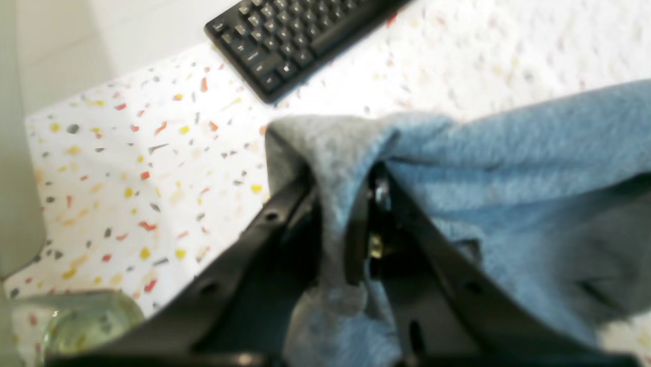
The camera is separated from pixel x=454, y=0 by 14.2 inches.
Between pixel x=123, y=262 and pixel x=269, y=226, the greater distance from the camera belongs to pixel x=123, y=262.
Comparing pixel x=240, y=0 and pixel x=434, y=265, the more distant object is pixel x=240, y=0.
